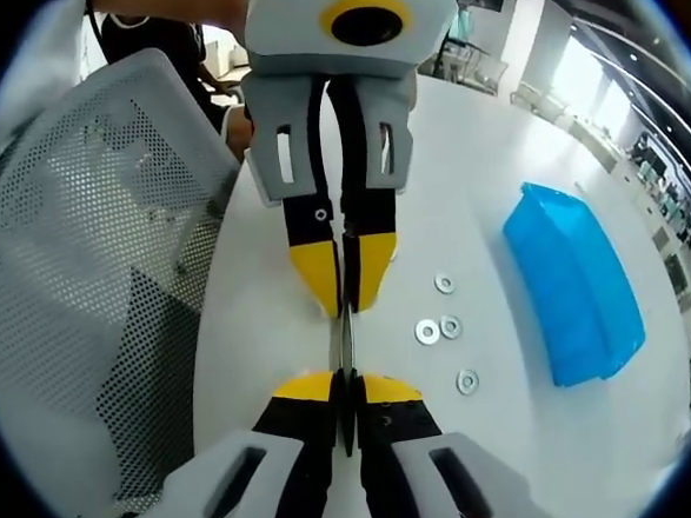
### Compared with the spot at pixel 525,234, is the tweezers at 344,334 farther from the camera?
no

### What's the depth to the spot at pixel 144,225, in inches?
roughly 5.2 in

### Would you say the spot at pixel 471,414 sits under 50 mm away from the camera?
no

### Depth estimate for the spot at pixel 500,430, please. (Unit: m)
roughly 0.104 m

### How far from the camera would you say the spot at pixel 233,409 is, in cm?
roughly 10.5 cm

